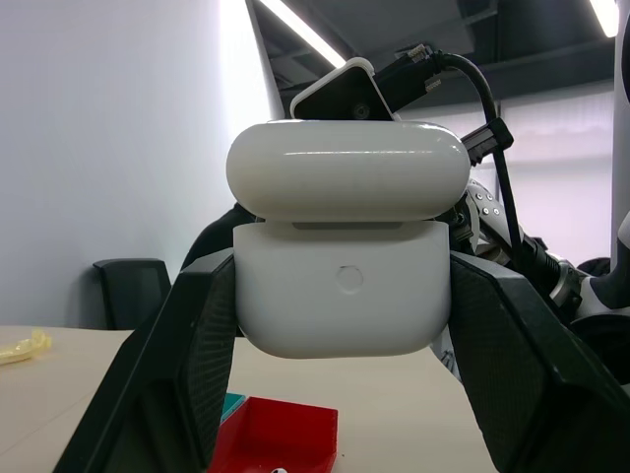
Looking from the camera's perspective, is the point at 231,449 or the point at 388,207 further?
the point at 231,449

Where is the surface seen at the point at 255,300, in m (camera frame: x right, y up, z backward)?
(-0.013, -0.014, -0.088)

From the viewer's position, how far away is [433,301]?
0.09 metres

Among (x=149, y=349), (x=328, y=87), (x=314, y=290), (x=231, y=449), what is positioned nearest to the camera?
(x=149, y=349)

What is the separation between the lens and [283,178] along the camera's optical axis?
77mm

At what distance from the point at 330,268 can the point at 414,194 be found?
0.02m

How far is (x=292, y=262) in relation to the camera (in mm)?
87

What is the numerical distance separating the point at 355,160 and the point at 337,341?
0.04m

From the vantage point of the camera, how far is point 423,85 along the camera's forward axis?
7.50 inches

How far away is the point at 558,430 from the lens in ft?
0.20

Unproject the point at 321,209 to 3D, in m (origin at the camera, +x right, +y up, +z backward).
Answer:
(0.002, 0.006, -0.080)

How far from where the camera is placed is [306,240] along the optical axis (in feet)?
0.29

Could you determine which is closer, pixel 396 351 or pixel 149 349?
pixel 149 349

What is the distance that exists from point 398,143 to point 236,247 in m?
0.04

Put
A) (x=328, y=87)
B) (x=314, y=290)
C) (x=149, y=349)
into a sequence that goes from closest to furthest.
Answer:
(x=149, y=349) < (x=314, y=290) < (x=328, y=87)

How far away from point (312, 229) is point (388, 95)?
131mm

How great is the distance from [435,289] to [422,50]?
0.457ft

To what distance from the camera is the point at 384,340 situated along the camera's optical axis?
0.278ft

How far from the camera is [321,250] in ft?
0.28

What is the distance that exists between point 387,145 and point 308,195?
0.02 meters

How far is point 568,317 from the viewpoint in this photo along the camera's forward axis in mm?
320

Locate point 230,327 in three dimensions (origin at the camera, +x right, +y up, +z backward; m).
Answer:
(-0.019, -0.020, -0.087)

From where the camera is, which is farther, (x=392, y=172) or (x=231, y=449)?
(x=231, y=449)
